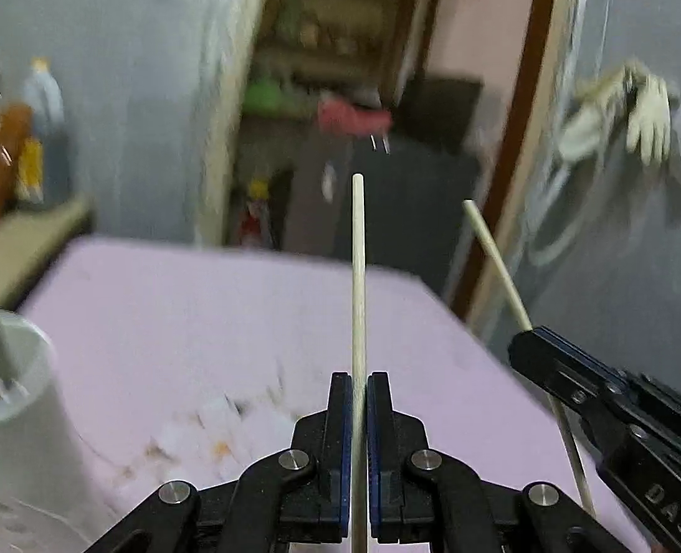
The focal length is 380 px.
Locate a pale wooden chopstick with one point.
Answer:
[358, 266]

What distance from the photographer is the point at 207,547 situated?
0.198 ft

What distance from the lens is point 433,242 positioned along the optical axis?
4.207ft

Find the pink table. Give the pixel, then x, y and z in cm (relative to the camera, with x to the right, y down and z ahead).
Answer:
(201, 314), at (-12.9, 3.5, 33.8)

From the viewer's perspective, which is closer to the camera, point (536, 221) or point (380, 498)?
point (380, 498)

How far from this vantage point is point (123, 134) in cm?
55.0

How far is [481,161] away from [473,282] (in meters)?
0.456

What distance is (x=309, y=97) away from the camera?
5.730 feet

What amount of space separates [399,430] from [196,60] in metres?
0.655

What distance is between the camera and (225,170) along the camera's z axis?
0.658 meters

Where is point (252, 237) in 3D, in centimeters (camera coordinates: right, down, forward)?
(-38.2, -16.9, 161.8)

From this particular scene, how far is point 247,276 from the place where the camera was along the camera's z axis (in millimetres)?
419

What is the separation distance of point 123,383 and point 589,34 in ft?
3.682

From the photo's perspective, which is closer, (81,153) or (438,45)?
(81,153)

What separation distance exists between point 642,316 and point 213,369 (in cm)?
81.7

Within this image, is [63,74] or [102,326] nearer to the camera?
[102,326]

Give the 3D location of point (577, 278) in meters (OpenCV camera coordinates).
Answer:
(0.580, 0.002, 0.811)

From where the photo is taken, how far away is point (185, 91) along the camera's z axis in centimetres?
55.6

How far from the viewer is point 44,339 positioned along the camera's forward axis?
0.310 ft
